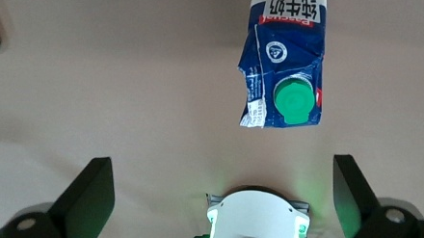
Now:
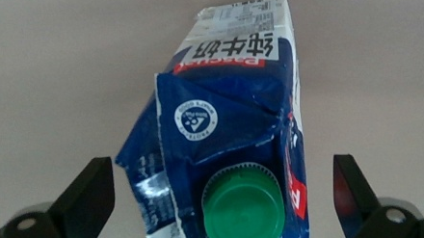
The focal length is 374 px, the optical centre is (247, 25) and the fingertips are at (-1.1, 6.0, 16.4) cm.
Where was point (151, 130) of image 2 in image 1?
[254, 54]
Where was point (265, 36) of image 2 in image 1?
[311, 2]
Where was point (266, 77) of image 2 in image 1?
[313, 34]
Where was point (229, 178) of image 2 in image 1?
[290, 83]
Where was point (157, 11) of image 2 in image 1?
out of view
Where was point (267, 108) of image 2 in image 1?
[314, 52]
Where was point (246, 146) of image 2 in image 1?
[300, 69]
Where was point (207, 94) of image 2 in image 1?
[282, 39]
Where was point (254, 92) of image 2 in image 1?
[307, 42]
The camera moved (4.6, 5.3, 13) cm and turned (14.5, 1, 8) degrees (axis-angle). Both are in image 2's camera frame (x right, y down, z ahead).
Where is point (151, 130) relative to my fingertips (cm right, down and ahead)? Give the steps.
Same point in image 1: (254, 54)
Lens distortion: small
Without the rotation = (254, 54) rotated by (-14.5, -1, -8) degrees = (259, 152)
Parallax in x = 259 - 151 = 108 px
Pixels from centre = 259 - 247 = 12 px
Depth = (focal length * move right - pixels from centre * move ahead) / parallax = (374 * 4.6 - 12 * 13) / 108 = (1720.4 - 156) / 108 = 1564.4 / 108 = 14.5 cm
Right of the camera = (x - centre x) * depth / focal length = (151 - 247) * 14.5 / 374 = -3.7 cm
Down from the camera = (y - centre y) * depth / focal length = (130 - 25) * 14.5 / 374 = 4.1 cm
Offset = (right, down, depth) - fingertips = (-3.7, 4.1, 14.5) - (-1.1, 6.0, 16.4) = (-2.6, -1.9, -1.9) cm
Between the fingers? no
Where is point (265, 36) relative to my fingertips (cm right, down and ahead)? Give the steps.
Same point in image 1: (311, 2)
Lens distortion: small
Without the rotation = (311, 2) rotated by (-14.5, -1, -8) degrees = (308, 89)
Parallax in y = 89 - 36 = 53 px
Pixels from centre = 89 - 25 = 64 px
Depth = (focal length * move down - pixels from centre * move ahead) / parallax = (374 * 5.3 - 64 * 13) / 53 = (1982.2 - 832) / 53 = 1150.2 / 53 = 21.7 cm
Right of the camera = (x - centre x) * depth / focal length = (265 - 247) * 21.7 / 374 = 1.0 cm
Down from the camera = (y - centre y) * depth / focal length = (36 - 25) * 21.7 / 374 = 0.6 cm
Offset = (right, down, depth) - fingertips = (1.0, 0.6, 21.7) - (-1.1, 6.0, 16.4) = (2.1, -5.4, 5.3) cm
Between the fingers? no
